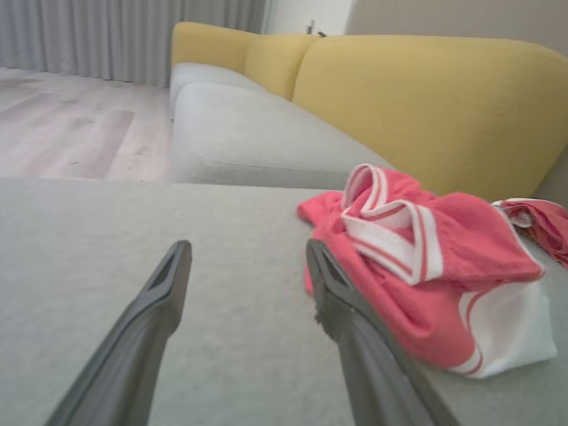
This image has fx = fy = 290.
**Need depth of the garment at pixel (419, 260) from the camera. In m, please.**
Approx. 0.183 m.

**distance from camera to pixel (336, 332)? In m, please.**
Approx. 0.082 m.

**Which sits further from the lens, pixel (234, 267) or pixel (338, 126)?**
Pixel (338, 126).

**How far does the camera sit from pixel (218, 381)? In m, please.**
Approx. 0.145 m.

